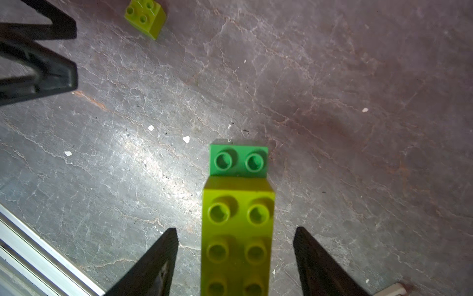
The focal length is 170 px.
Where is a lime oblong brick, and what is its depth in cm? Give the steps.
Location: (239, 256)
Edges: (201, 235), (271, 238)
Size in pixels = √((271 − 201)² + (238 − 235)²) = 70 px
Real size ≈ 3.0 cm
Depth = focal length × real size / size in pixels = 170 × 3.0 / 70 = 7.3 cm
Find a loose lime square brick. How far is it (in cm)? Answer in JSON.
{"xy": [145, 18], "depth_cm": 18.9}
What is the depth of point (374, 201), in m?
0.235
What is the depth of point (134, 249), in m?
0.236
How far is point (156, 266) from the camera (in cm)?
7.2
